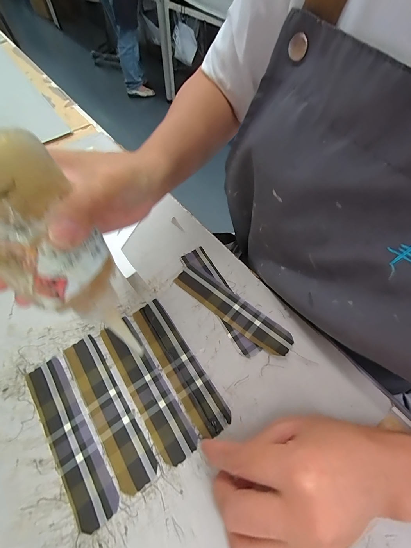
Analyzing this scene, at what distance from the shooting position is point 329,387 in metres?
0.230

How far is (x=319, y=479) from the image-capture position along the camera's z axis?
0.141m

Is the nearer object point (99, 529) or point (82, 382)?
point (99, 529)

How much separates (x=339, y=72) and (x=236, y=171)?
0.112 metres

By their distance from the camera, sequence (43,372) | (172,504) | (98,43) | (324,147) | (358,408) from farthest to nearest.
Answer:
1. (98,43)
2. (43,372)
3. (358,408)
4. (172,504)
5. (324,147)

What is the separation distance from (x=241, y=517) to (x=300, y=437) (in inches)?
2.28

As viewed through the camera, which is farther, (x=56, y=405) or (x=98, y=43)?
(x=98, y=43)

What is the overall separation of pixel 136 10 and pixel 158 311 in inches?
80.77

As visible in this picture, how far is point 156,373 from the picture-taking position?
0.794ft

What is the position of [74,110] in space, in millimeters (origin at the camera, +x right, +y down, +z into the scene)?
(-263, -328, 496)

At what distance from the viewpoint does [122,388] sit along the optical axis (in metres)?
0.236

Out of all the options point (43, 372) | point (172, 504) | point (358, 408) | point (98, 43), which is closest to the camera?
point (172, 504)

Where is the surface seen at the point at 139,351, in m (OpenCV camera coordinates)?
(-0.057, 0.066, 0.212)

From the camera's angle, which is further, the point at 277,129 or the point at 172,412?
the point at 172,412

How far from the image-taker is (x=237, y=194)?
276mm

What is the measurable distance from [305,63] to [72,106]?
1.664 feet

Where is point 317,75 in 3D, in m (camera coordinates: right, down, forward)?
(0.077, -0.136, 0.169)

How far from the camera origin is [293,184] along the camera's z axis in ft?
0.624

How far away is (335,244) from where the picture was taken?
189 millimetres

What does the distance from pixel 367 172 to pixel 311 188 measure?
0.036 meters

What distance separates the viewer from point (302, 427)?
177 mm

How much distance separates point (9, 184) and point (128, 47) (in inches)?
81.16

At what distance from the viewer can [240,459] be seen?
0.164 meters
